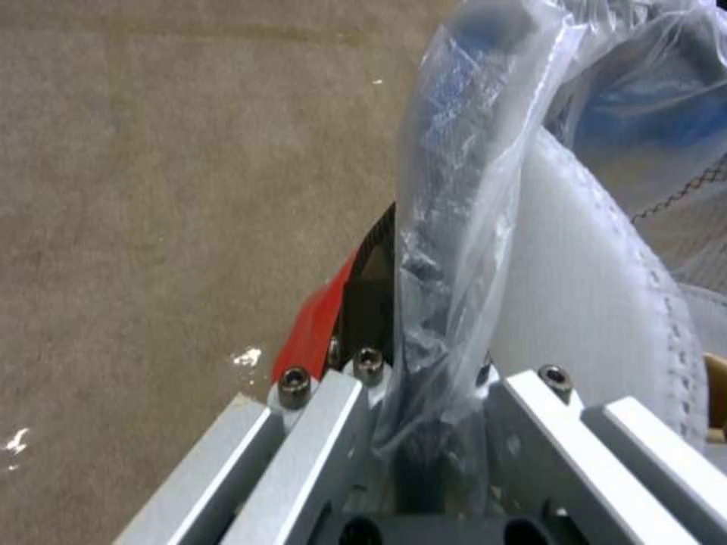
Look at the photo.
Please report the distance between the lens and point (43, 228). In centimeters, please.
Depth: 53.0 centimeters.

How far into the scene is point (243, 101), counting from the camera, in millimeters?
About 771 millimeters.

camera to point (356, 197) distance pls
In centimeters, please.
Depth: 75.5 centimeters.

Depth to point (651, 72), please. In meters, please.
0.136 meters from the camera.

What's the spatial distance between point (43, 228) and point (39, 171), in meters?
It comes to 0.085 meters.

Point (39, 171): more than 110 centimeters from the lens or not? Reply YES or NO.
NO

